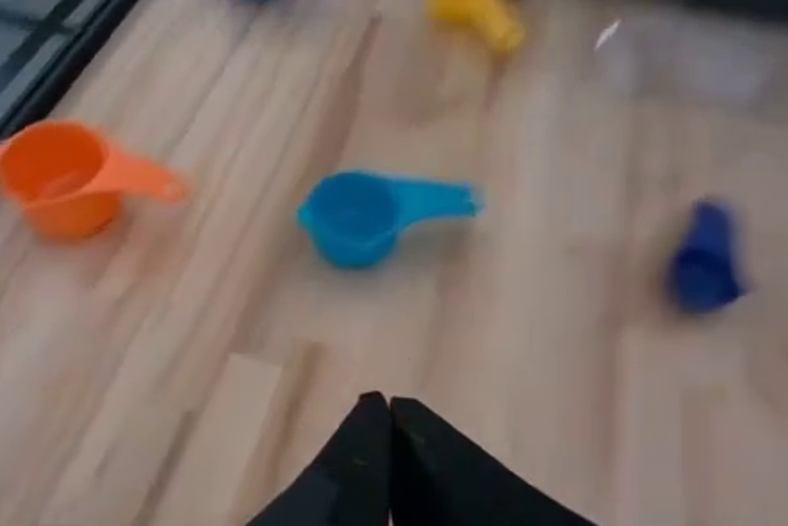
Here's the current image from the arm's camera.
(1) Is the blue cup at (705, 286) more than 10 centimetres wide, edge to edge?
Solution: No.
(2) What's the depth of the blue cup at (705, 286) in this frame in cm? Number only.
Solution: 43.8
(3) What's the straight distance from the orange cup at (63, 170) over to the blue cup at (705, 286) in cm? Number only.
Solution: 52.4
